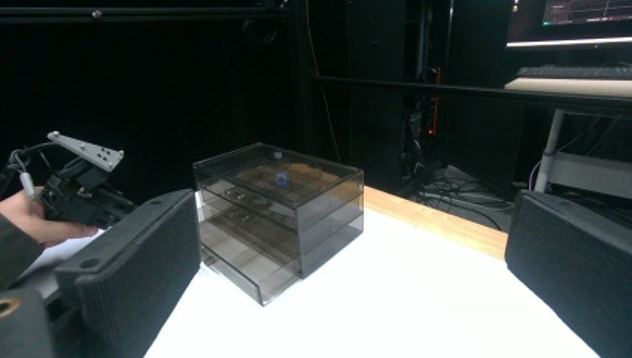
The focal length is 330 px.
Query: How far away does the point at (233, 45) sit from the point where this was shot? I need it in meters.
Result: 1.135 meters.
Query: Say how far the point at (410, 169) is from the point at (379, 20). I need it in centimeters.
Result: 89.9 centimeters.
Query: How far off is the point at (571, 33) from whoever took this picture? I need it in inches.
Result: 49.3 inches.
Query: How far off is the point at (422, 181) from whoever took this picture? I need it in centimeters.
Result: 213.0 centimeters.
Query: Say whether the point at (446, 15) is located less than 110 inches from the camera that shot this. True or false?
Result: True.
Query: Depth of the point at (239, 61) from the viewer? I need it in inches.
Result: 45.8 inches.
